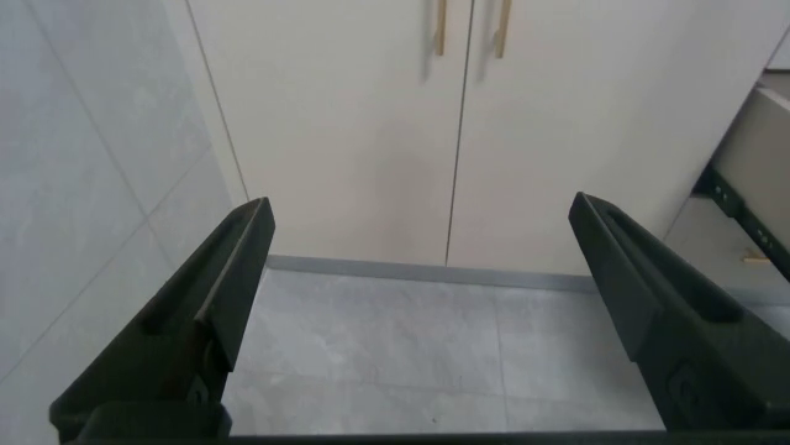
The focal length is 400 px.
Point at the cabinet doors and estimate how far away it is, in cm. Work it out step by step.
Location: (369, 124)
Endpoints: (230, 132), (457, 132)
Size in the image = 457 − 230 = 227 px
Real size ≈ 40.3 cm
Depth = focal length × real size ÷ size in the image = 400 × 40.3 ÷ 227 = 71.0 cm
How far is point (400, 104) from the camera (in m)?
0.663
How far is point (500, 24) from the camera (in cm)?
55.2
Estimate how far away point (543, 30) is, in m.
0.566
